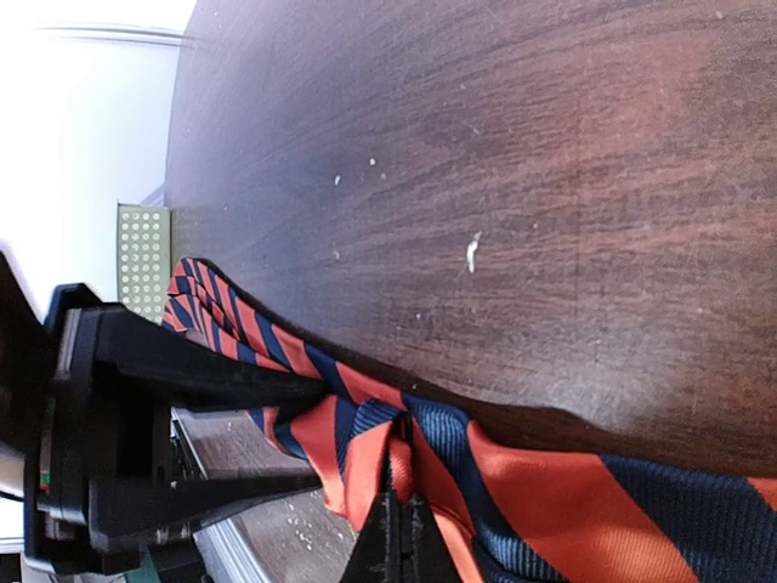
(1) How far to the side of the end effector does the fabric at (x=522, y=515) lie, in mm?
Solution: My estimate is 24 millimeters right.
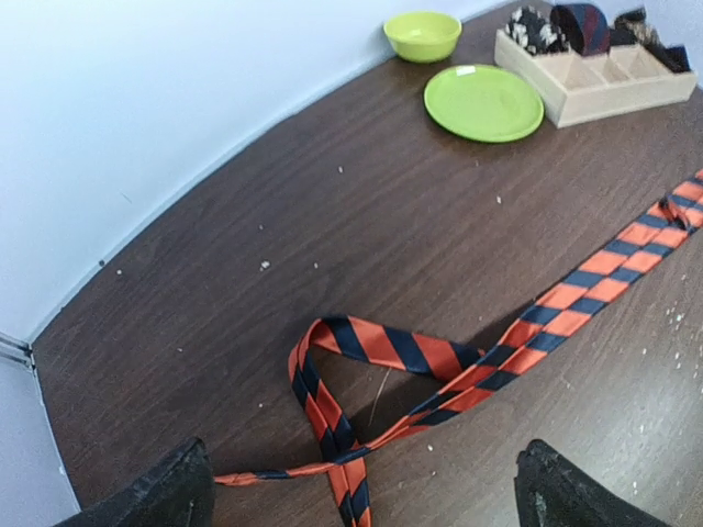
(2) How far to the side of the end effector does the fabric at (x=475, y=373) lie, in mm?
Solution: My estimate is 87 millimeters right.
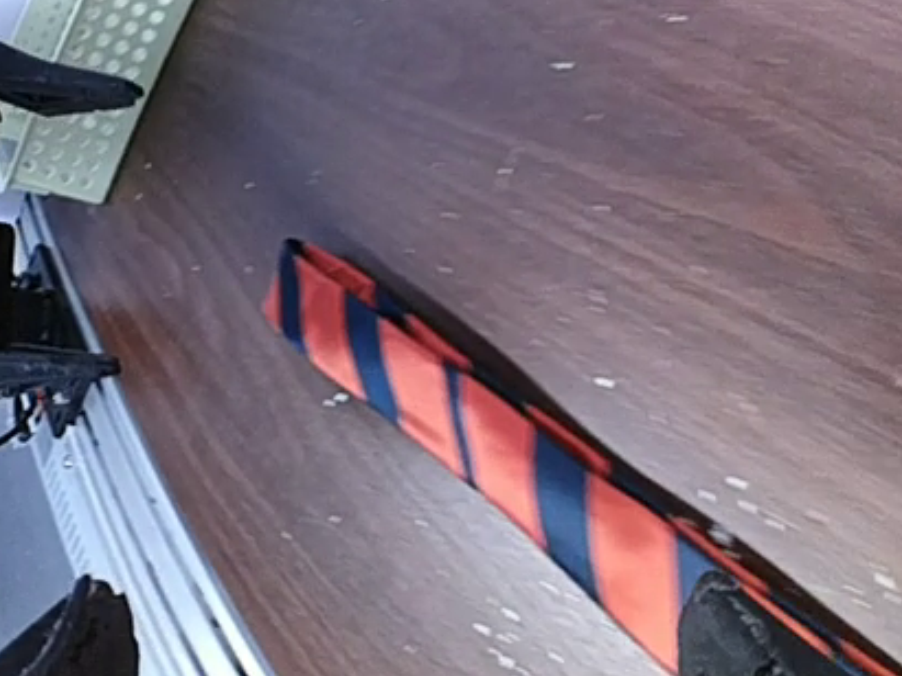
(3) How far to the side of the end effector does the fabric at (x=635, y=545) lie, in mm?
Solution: My estimate is 67 millimeters right.
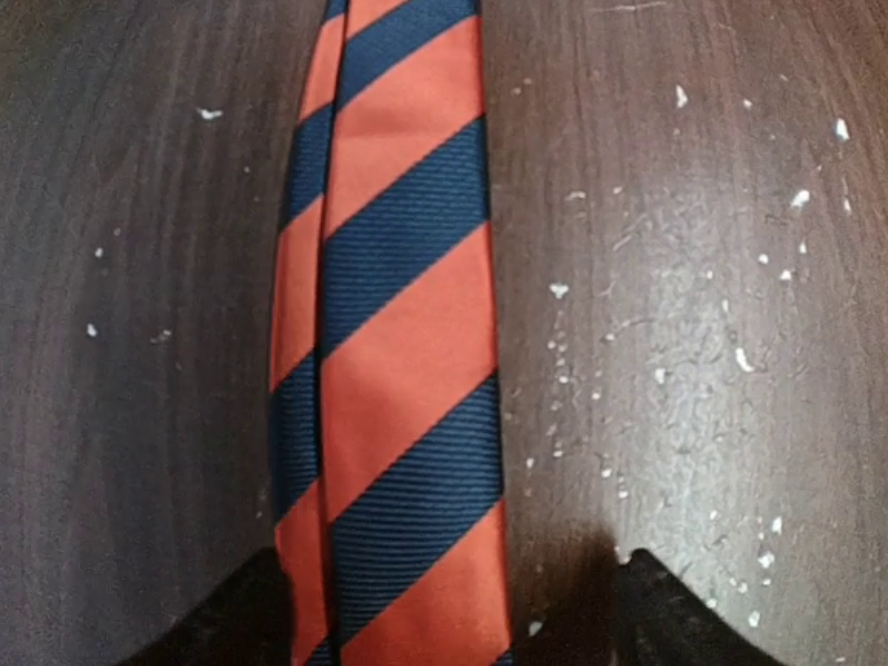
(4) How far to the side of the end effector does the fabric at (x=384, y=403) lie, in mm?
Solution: My estimate is 13 millimeters left.
